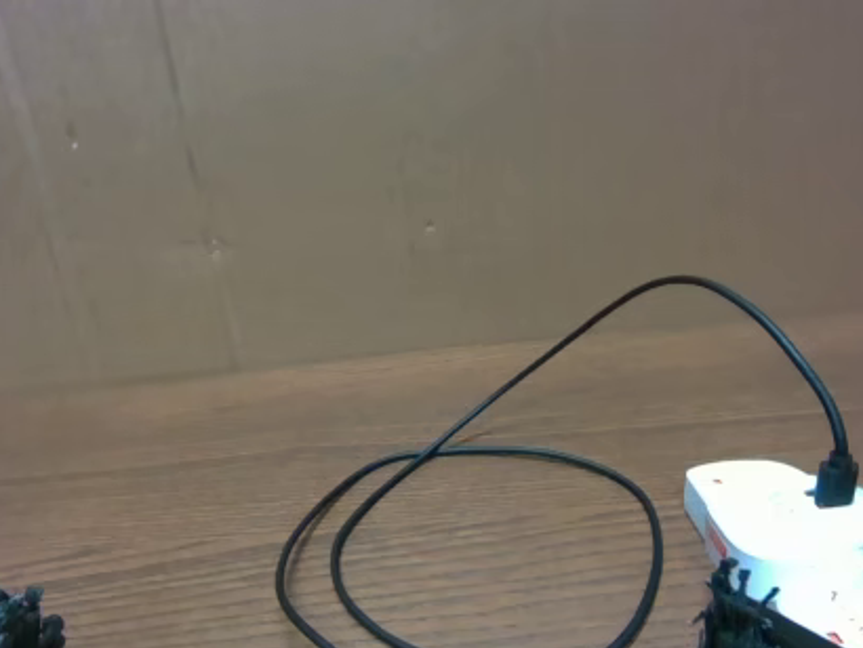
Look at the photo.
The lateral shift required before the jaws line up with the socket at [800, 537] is 17.2 cm to the right.
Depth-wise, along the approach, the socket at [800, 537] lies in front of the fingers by 15.3 cm.
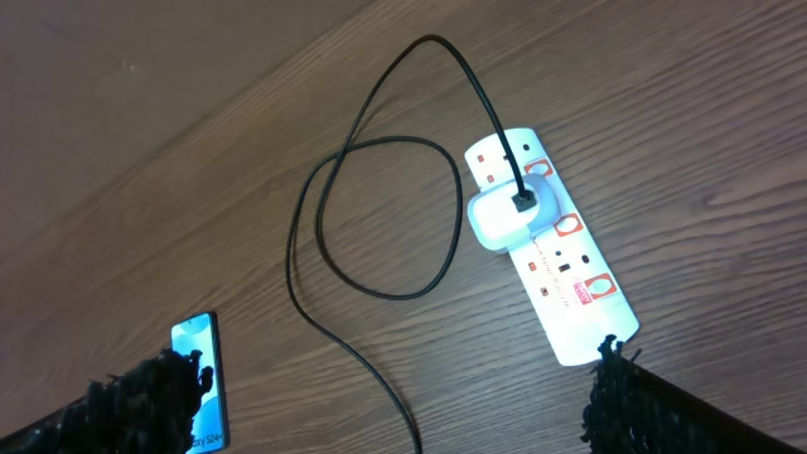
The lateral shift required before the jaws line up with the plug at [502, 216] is 8.0 cm to the right.
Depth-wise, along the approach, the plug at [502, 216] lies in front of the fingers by 22.7 cm.
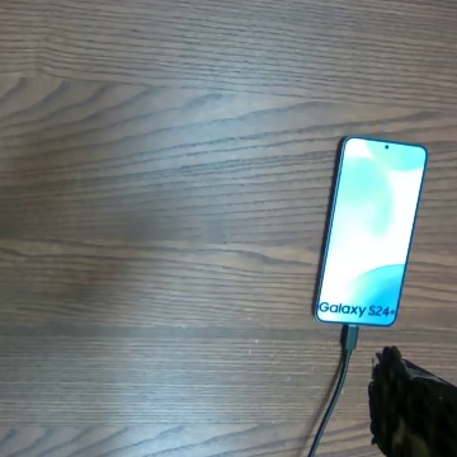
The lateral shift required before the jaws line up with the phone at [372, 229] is 15.9 cm to the right.
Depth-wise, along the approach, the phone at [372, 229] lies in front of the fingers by 23.9 cm.
